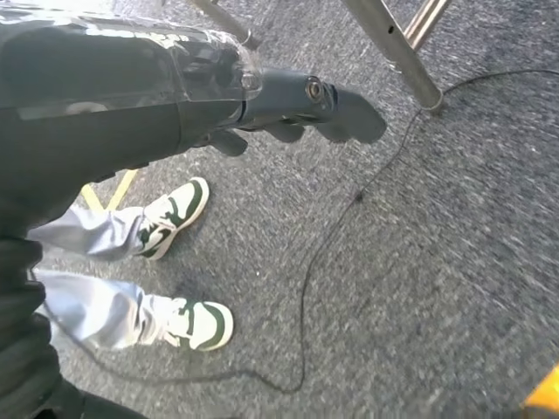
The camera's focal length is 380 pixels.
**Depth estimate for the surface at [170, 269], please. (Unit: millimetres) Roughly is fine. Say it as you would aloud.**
Three hundred seventy-five millimetres.

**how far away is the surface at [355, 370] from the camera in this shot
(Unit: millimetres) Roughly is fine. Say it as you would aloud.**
Two hundred fifty-three millimetres.

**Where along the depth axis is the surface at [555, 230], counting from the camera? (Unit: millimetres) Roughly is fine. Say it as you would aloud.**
Two hundred three millimetres.

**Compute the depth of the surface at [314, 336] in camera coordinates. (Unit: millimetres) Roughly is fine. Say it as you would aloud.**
Two hundred seventy-five millimetres.

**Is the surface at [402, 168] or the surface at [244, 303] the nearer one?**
The surface at [402, 168].

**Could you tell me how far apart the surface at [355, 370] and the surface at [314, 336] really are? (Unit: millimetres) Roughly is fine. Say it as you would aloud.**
Thirty-eight millimetres.

